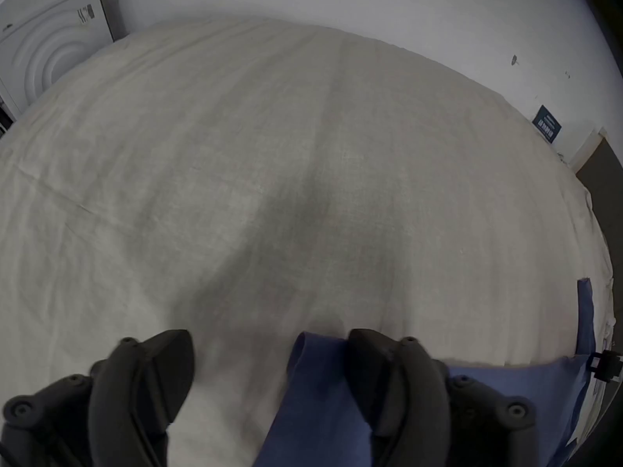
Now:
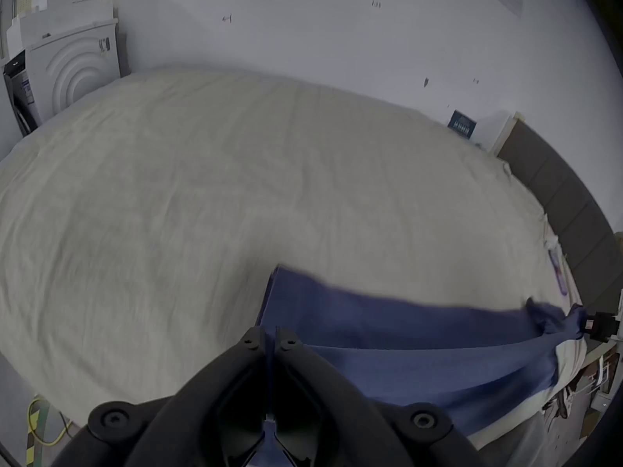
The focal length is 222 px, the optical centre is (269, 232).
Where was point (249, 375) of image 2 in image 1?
on the gripper
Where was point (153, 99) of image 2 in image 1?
[104, 81]
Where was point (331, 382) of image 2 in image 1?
on the gripper
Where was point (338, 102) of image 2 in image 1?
[409, 69]
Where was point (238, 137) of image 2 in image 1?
[178, 178]
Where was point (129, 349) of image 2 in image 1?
out of view
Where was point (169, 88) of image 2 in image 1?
[138, 54]
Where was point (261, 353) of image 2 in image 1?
on the gripper
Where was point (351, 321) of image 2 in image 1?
out of view
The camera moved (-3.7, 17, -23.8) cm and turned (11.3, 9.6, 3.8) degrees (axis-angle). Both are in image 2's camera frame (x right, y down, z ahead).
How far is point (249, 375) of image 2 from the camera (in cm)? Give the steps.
Match in image 1: it moves with the camera, so can't triangulate
Estimated depth ~ 7.1 cm
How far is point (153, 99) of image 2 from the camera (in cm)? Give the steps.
Match in image 1: (104, 81)
Lens distortion: too large to triangulate
Estimated depth ~ 49.5 cm
